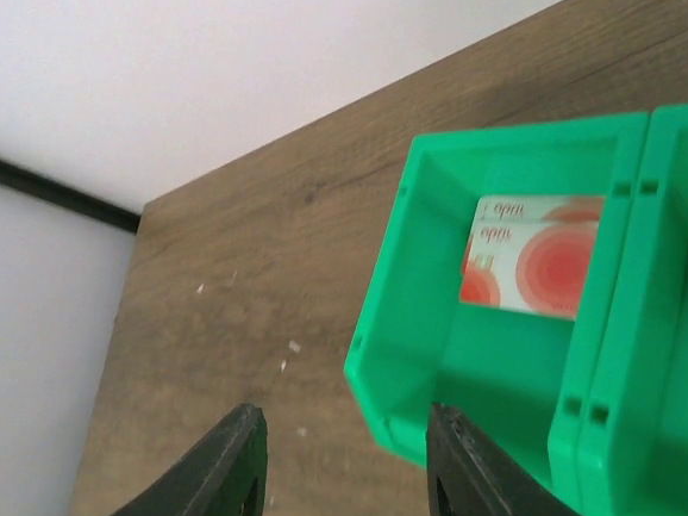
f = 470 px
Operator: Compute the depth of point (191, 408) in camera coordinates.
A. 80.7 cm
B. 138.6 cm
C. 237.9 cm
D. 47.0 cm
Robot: D
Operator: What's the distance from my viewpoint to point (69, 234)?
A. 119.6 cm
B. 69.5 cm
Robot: B
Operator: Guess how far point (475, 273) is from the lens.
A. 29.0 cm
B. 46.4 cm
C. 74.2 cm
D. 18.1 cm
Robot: A
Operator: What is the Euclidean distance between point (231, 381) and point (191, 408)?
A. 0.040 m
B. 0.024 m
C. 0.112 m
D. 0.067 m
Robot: D
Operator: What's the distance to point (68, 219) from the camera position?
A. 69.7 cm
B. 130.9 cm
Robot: A
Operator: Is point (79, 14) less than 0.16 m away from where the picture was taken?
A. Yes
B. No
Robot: B
